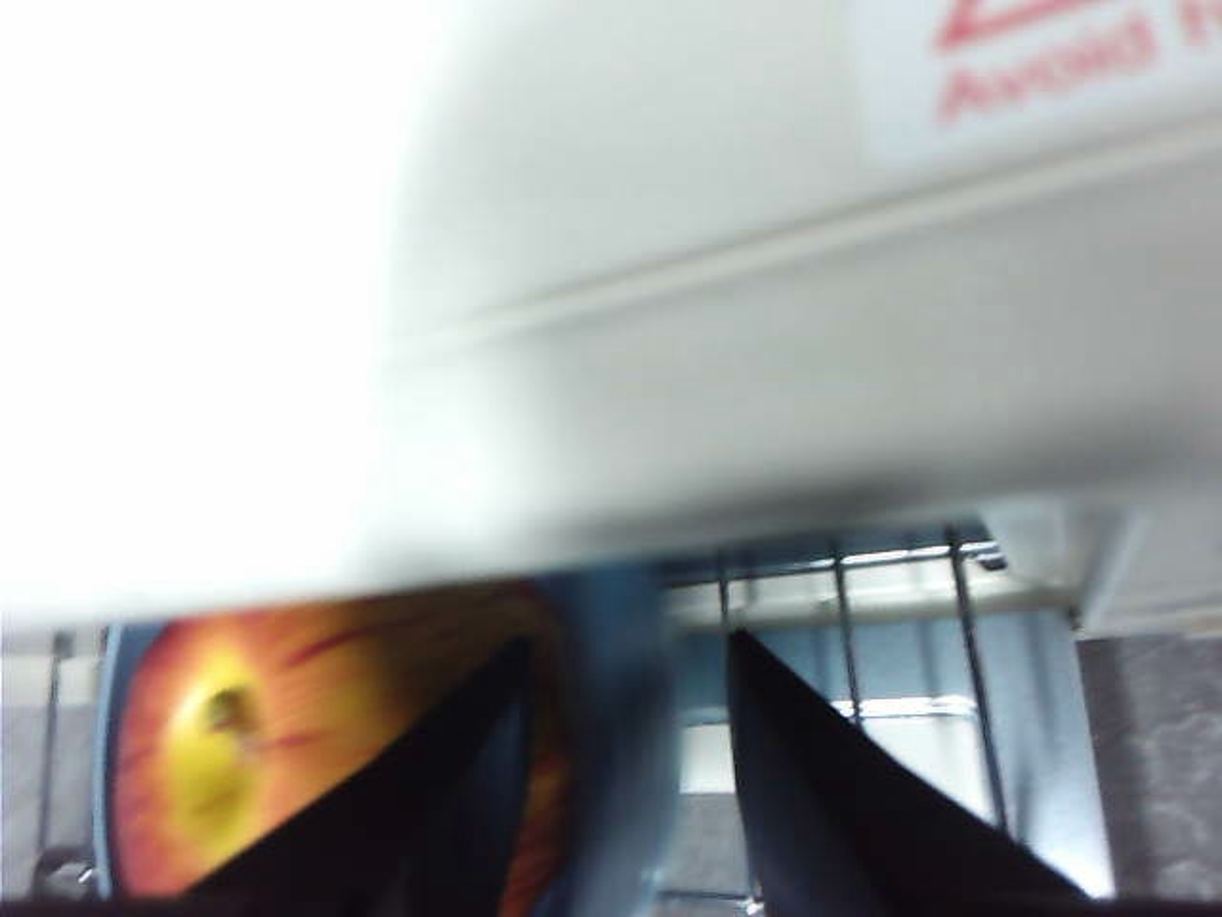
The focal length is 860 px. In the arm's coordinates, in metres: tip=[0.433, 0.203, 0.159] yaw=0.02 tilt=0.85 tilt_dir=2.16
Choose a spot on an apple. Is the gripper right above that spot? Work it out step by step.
Apple: at (256, 707)
Going straight down, the gripper lands at: (633, 662)
Error right in the image ≈ -0.054 m
Error up in the image ≈ -0.006 m
Image right, in the arm's axes = (cos(yaw), sin(yaw)) = (cos(0.02), sin(0.02)) = (1.000, 0.020)
Image up, in the arm's axes = (-sin(yaw), cos(yaw)) = (-0.020, 1.000)
Move = error right × image right + error up × image up = -0.054 × (1.000, 0.020) + (-0.006) × (-0.020, 1.000) = (-0.054, -0.007) m
Goal = tip + move = (0.433, 0.203) + (-0.054, -0.007) = (0.379, 0.196) m
Distance to move = √((-0.054)² + (-0.007)²) = 0.054 m
Lined up (within 0.02 m)? 0.054 ≥ 0.02, so no
